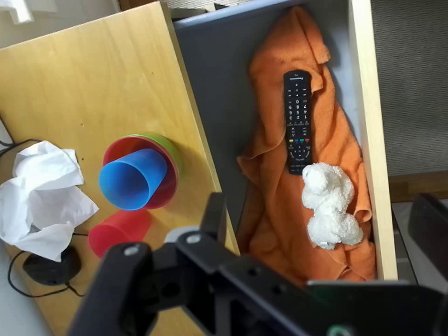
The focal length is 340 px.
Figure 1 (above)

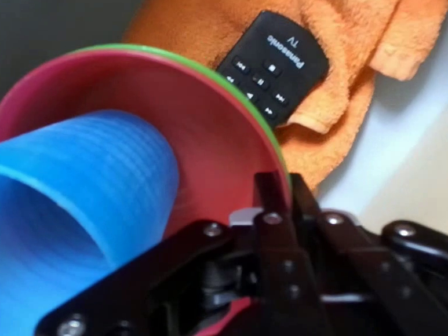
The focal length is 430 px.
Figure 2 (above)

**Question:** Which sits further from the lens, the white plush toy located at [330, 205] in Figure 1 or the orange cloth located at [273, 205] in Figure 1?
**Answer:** The orange cloth, it's more distant.

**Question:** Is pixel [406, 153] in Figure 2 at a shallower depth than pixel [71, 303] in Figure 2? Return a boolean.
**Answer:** false

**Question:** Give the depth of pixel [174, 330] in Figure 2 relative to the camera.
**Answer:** 10.7 centimeters.

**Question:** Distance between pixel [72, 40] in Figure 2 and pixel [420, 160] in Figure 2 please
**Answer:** Roughly 24.0 centimeters.

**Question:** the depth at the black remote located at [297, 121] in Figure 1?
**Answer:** Depth: 66.9 centimeters.

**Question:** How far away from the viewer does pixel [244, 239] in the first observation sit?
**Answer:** 85.5 centimeters.

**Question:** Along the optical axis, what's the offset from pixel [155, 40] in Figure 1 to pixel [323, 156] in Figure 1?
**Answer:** Pixel [323, 156] in Figure 1 is farther by 19.8 centimeters.

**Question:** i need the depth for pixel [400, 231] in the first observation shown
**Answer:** The camera is 111.2 centimeters from pixel [400, 231] in the first observation shown.

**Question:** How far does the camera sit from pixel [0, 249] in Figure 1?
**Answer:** It's roughly 73.8 centimeters from the lens.

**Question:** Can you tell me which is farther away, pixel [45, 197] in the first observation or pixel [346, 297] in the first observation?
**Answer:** It would be pixel [45, 197] in the first observation.

